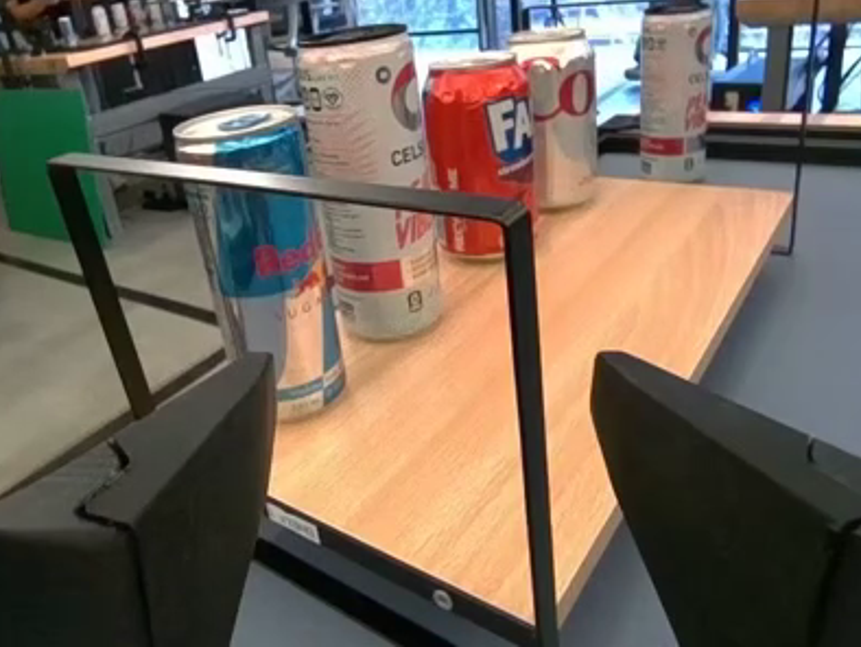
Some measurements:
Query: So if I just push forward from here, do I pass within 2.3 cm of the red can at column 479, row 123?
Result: No.
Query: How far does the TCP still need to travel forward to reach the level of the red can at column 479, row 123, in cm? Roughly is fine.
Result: About 32 cm.
